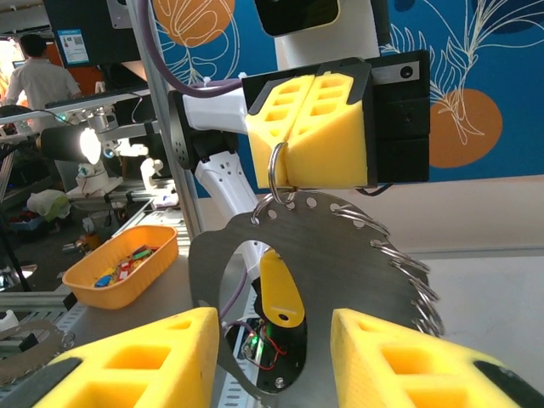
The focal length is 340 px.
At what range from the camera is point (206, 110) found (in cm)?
43.5

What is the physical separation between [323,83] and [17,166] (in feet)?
13.416

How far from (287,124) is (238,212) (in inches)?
14.30

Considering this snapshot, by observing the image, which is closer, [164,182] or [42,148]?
[42,148]

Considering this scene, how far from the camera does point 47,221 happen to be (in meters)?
3.020

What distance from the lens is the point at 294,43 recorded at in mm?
181

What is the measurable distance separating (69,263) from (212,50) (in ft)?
7.842

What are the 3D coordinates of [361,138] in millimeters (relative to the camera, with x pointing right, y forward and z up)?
(35, 127, 25)

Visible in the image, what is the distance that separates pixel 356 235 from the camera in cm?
12.1

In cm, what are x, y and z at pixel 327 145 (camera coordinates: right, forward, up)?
(2.1, 12.2, 2.1)

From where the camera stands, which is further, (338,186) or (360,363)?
(338,186)

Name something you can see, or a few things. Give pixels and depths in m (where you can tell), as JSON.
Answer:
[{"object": "small split ring", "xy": [277, 174]}, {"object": "keyring", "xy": [340, 272]}, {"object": "orange tray", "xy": [118, 264], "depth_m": 0.799}, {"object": "yellow plastic key tag", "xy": [280, 293]}]

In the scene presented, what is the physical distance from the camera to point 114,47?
0.771m

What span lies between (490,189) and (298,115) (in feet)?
2.422

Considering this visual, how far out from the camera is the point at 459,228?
2.492ft

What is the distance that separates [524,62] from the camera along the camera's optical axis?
1.975 feet

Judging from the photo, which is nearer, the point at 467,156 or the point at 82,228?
the point at 467,156

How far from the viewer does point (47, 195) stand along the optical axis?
303.4 centimetres
